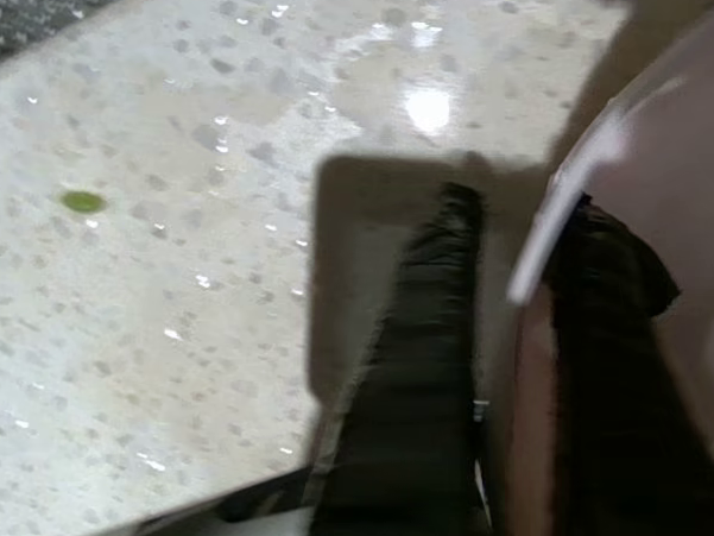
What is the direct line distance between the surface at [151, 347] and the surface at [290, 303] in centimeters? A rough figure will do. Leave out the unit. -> 3
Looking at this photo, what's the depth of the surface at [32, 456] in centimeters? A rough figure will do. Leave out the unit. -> 17
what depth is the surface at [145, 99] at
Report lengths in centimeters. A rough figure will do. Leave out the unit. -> 14
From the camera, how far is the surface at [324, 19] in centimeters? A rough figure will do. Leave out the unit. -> 13
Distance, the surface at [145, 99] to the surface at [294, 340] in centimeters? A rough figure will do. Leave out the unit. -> 5
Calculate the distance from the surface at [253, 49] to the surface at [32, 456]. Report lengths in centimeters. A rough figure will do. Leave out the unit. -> 10
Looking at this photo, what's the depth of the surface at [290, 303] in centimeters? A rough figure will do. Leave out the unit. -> 15
